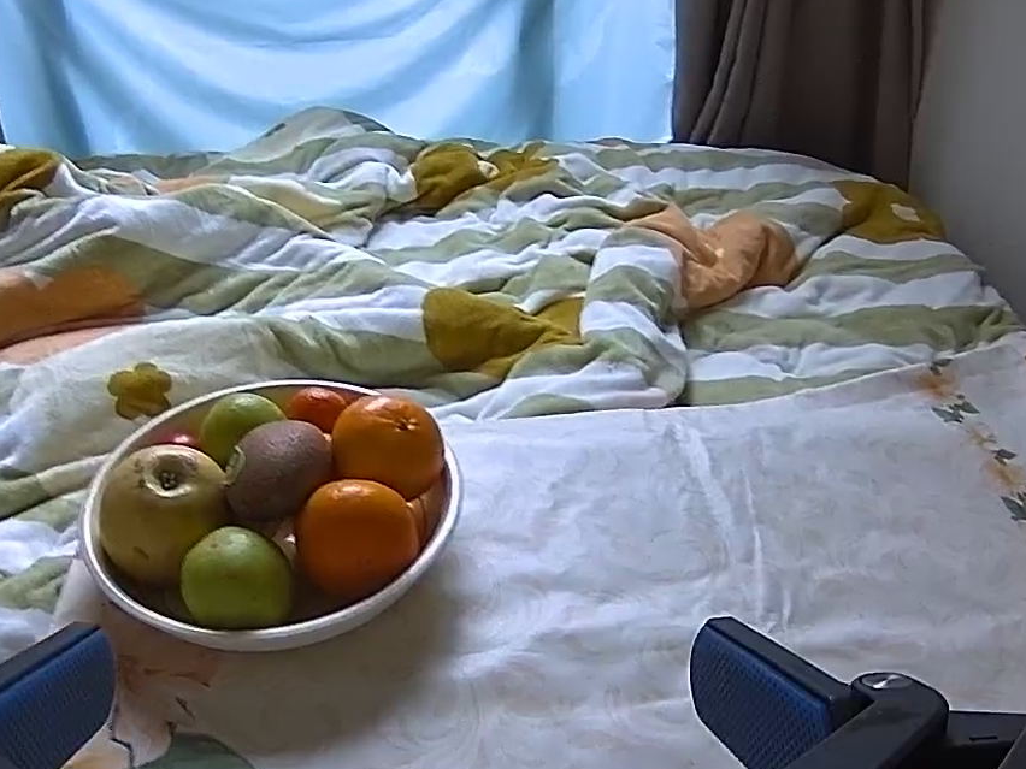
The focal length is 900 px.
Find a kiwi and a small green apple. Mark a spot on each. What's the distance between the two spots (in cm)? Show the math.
Kiwi: at (279, 472), depth ≈ 41.4 cm
Small green apple: at (235, 578), depth ≈ 38.4 cm
Gap across the image ≈ 4.8 cm
Depth gap = 41.4 − 38.4 = 3.0 cm
Straight-line distance = √(gap across the image² + depth gap²) = √(4.8² + 3.0²) = 5.7 cm
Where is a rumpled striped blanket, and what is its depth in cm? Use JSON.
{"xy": [279, 281], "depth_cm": 102.7}
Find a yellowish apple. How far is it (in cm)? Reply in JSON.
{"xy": [161, 497], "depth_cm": 40.8}
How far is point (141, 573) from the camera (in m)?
0.412
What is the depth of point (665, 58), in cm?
156.6
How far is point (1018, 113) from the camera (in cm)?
102.9
